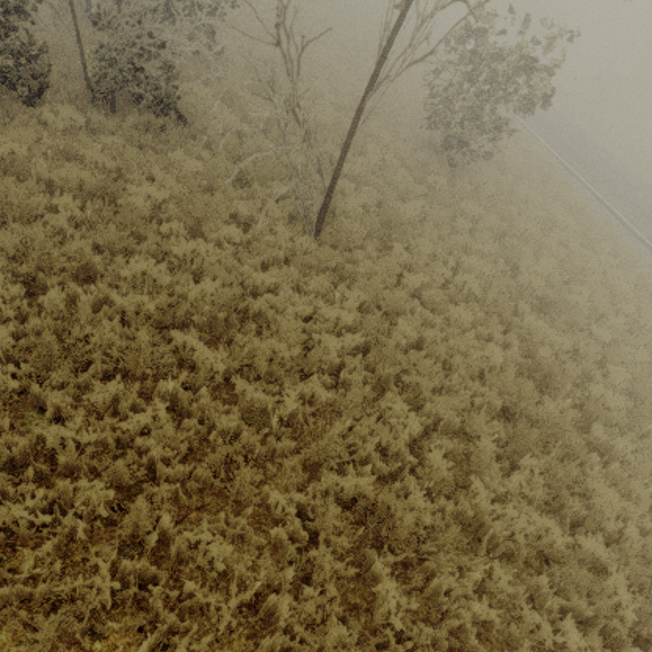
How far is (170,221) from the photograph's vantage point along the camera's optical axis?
30.1ft

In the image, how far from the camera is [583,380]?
9246 millimetres

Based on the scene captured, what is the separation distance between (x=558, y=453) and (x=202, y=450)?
5.11m

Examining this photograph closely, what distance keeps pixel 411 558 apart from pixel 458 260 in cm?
784

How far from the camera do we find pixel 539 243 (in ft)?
47.5

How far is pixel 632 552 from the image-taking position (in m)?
6.46

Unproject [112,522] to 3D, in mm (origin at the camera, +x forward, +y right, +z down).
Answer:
(5070, -2143, 1993)

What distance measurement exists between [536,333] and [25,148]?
9.80m

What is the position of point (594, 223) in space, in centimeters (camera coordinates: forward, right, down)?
(1792, 977, -368)

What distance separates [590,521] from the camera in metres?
6.85

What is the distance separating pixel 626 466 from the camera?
8.05 metres

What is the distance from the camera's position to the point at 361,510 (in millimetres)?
5827

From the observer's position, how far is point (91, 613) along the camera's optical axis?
4.42m

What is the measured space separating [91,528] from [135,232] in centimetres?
487

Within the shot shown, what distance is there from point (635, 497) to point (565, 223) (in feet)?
34.9

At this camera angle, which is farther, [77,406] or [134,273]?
[134,273]

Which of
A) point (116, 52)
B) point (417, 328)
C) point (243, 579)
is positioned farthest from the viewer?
point (116, 52)

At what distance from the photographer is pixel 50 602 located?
4278 mm

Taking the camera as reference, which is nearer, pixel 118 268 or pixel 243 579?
pixel 243 579

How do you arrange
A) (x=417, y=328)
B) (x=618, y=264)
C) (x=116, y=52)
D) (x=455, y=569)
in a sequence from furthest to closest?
(x=618, y=264) → (x=116, y=52) → (x=417, y=328) → (x=455, y=569)

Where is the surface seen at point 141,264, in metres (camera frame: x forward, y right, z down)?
(7.25, -2.57, -0.85)

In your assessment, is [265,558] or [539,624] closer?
[265,558]

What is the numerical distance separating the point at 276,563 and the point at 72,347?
3.40m
